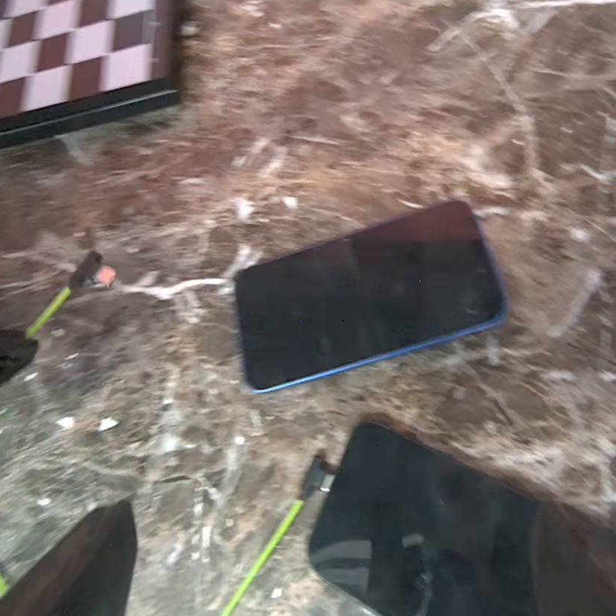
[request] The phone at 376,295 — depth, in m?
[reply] 0.273 m
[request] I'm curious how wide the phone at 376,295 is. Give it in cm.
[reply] 6.9 cm
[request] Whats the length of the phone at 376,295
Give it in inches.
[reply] 5.7 in
